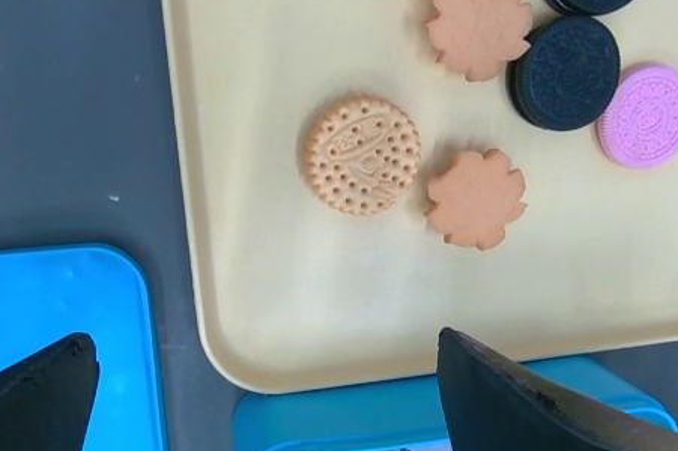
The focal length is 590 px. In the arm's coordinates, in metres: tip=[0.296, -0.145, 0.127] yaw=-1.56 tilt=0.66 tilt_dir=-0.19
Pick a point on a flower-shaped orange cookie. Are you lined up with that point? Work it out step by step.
Flower-shaped orange cookie: pixel (481, 27)
Spot straight below the gripper: (227, 258)
Offset right in the picture ≈ 0.101 m
Offset up in the picture ≈ 0.094 m
Picture right, in the arm's axes = (cos(yaw), sin(yaw)) = (cos(-1.56), sin(-1.56)) = (0.011, -1.000)
Picture up, in the arm's axes = (-sin(yaw), cos(yaw)) = (1.000, 0.011)
Move = offset right · picture right + offset up · picture up = 0.101 · (0.011, -1.000) + 0.094 · (1.000, 0.011) = (0.095, -0.100) m
Target = tip + move = (0.296, -0.145) + (0.095, -0.100) = (0.391, -0.245) m
Distance to move = √(0.095² + (-0.100)²) = 0.138 m
Lined up (within 0.02 m)? 0.138 ≥ 0.02, so no
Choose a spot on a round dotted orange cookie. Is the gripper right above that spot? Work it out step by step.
Round dotted orange cookie: pixel (361, 155)
Spot straight below the gripper: (227, 258)
Offset right in the picture ≈ 0.054 m
Offset up in the picture ≈ 0.043 m
Picture right, in the arm's axes = (cos(yaw), sin(yaw)) = (cos(-1.56), sin(-1.56)) = (0.011, -1.000)
Picture up, in the arm's axes = (-sin(yaw), cos(yaw)) = (1.000, 0.011)
Move = offset right · picture right + offset up · picture up = 0.054 · (0.011, -1.000) + 0.043 · (1.000, 0.011) = (0.044, -0.054) m
Target = tip + move = (0.296, -0.145) + (0.044, -0.054) = (0.340, -0.199) m
Distance to move = √(0.044² + (-0.054)²) = 0.070 m
Lined up (within 0.02 m)? 0.070 ≥ 0.02, so no
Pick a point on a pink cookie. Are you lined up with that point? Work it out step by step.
Pink cookie: pixel (645, 125)
Spot straight below the gripper: (227, 258)
Offset right in the picture ≈ 0.186 m
Offset up in the picture ≈ 0.056 m
Picture right, in the arm's axes = (cos(yaw), sin(yaw)) = (cos(-1.56), sin(-1.56)) = (0.011, -1.000)
Picture up, in the arm's axes = (-sin(yaw), cos(yaw)) = (1.000, 0.011)
Move = offset right · picture right + offset up · picture up = 0.186 · (0.011, -1.000) + 0.056 · (1.000, 0.011) = (0.058, -0.185) m
Target = tip + move = (0.296, -0.145) + (0.058, -0.185) = (0.354, -0.330) m
Distance to move = √(0.058² + (-0.185)²) = 0.194 m
Lined up (within 0.02 m)? 0.194 ≥ 0.02, so no
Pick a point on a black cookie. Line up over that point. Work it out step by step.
Black cookie: pixel (564, 80)
Spot straight below the gripper: (227, 258)
Offset right in the picture ≈ 0.140 m
Offset up in the picture ≈ 0.074 m
Picture right, in the arm's axes = (cos(yaw), sin(yaw)) = (cos(-1.56), sin(-1.56)) = (0.011, -1.000)
Picture up, in the arm's axes = (-sin(yaw), cos(yaw)) = (1.000, 0.011)
Move = offset right · picture right + offset up · picture up = 0.140 · (0.011, -1.000) + 0.074 · (1.000, 0.011) = (0.076, -0.139) m
Target = tip + move = (0.296, -0.145) + (0.076, -0.139) = (0.372, -0.284) m
Distance to move = √(0.076² + (-0.139)²) = 0.158 m
Lined up before moving (within 0.02 m)? 0.158 ≥ 0.02, so no
